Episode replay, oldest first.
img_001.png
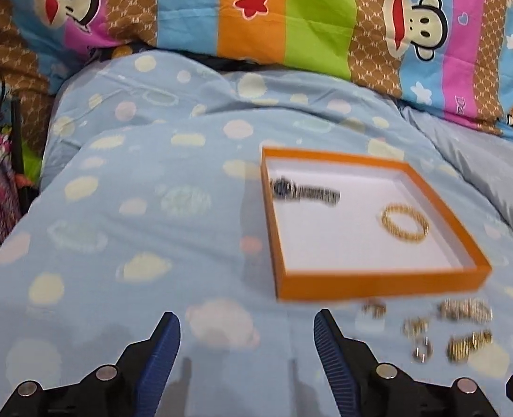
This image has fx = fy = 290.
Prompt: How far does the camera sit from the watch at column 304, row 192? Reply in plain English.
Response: I'd estimate 313 mm.

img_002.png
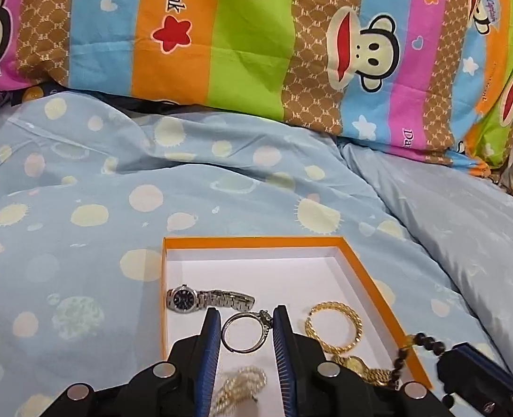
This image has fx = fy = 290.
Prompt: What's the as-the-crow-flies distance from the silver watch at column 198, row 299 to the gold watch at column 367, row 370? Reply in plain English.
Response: I'd say 164 mm.

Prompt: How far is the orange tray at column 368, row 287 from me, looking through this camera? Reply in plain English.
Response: The camera is 279 mm from the orange tray at column 368, row 287.

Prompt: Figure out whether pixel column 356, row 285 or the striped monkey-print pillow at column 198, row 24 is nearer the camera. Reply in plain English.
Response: It looks like pixel column 356, row 285 is nearer.

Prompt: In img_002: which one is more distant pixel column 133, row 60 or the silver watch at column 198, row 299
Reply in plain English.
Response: Pixel column 133, row 60 is further.

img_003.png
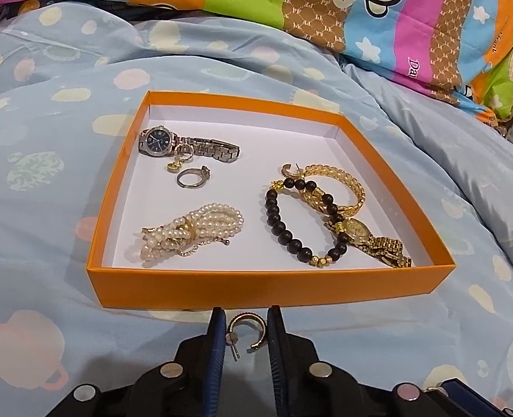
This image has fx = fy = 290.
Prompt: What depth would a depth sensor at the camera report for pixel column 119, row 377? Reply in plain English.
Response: Somewhere near 95 mm.

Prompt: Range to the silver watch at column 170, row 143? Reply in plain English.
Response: 214 mm, roughly.

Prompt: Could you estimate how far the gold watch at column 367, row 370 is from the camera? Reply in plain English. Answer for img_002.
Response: I'd estimate 210 mm.

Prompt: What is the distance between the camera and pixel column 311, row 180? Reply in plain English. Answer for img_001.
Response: Approximately 346 mm.

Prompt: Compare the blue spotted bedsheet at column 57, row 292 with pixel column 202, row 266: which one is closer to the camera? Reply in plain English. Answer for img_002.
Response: The blue spotted bedsheet at column 57, row 292, it seems.

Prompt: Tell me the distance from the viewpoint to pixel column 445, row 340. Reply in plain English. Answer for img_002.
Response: It's roughly 252 mm from the lens.

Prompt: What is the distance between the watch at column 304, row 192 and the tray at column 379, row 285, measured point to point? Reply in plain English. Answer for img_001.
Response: My estimate is 145 mm.

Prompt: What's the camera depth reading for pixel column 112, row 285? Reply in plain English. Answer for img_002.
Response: About 245 mm from the camera.

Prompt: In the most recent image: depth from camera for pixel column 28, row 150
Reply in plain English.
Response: Somewhere near 191 mm.

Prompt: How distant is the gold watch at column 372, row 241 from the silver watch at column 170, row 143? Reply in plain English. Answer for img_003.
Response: Straight line: 165 mm.

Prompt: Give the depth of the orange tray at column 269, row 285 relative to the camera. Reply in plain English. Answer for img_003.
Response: I'd say 125 mm.

